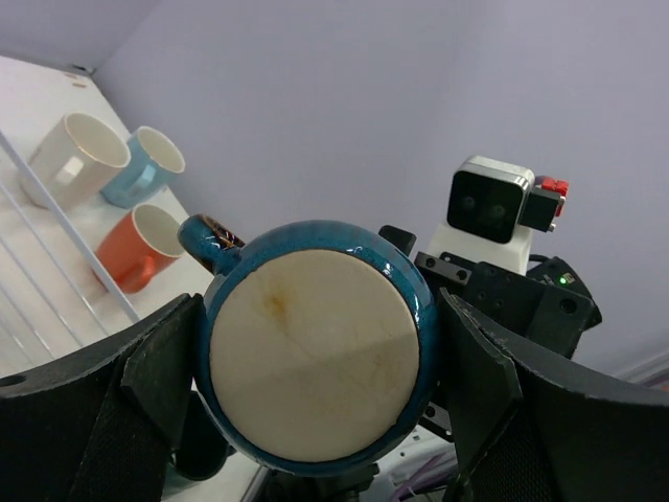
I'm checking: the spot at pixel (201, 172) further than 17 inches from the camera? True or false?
true
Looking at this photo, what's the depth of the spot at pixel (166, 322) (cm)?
The camera is 11.5 centimeters from the spot at pixel (166, 322).
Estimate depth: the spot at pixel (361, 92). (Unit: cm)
About 70.7 centimeters.
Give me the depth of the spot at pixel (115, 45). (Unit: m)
Approximately 0.774 meters.
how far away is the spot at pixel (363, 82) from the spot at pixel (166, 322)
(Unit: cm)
~67.4 centimeters
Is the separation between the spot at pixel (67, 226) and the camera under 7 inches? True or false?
false
